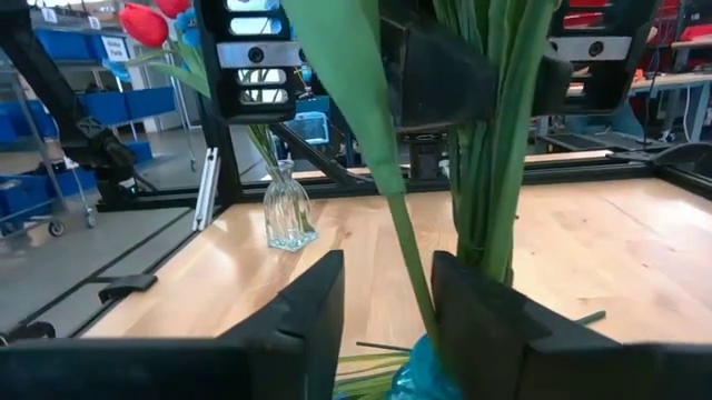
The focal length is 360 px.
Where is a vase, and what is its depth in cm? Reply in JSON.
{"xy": [287, 210], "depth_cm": 47.1}
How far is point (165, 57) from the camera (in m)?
0.40
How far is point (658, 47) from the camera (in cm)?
293.5
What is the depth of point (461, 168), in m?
0.10
